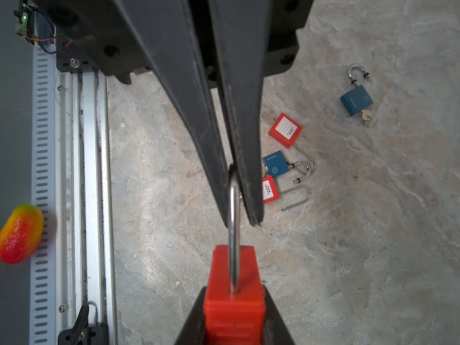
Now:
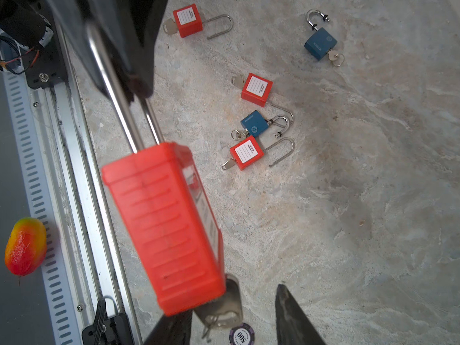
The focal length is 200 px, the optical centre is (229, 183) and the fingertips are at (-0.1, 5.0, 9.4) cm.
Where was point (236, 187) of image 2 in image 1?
[244, 223]
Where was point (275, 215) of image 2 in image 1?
[277, 260]
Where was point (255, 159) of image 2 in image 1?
[269, 200]
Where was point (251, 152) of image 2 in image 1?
[266, 191]
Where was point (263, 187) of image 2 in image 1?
[271, 229]
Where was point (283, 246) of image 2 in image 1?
[279, 293]
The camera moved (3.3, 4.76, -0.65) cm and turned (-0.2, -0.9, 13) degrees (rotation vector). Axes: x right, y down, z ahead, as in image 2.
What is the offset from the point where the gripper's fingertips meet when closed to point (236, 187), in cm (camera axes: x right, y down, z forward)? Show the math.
Match in image 1: (244, 223)
Lens distortion: small, but non-square pixels can throw off triangulation
Depth by eye ~ 35.2 cm
Right of the camera = (x - centre x) * depth / focal length = (236 - 229) * 35.2 / 200 = 1.2 cm
Down from the camera = (y - centre y) * depth / focal length = (187 - 183) * 35.2 / 200 = 0.7 cm
Offset = (right, down, depth) - fingertips = (1.2, 0.7, 35.2) - (-0.1, 5.0, 9.4) = (1.3, -4.3, 25.8) cm
If I closed now, would that point be between the fingertips? no
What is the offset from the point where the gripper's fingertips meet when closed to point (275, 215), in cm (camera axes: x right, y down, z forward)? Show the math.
Match in image 1: (277, 260)
Lens distortion: small, but non-square pixels can throw off triangulation
Depth by eye ~ 34.3 cm
Right of the camera ~ 7.9 cm
Down from the camera ~ 5.2 cm
Offset = (right, down, depth) - fingertips = (7.9, 5.2, 34.3) - (-0.1, 5.0, 9.4) = (8.0, 0.2, 24.9) cm
If I closed now, would that point be between the fingertips? no
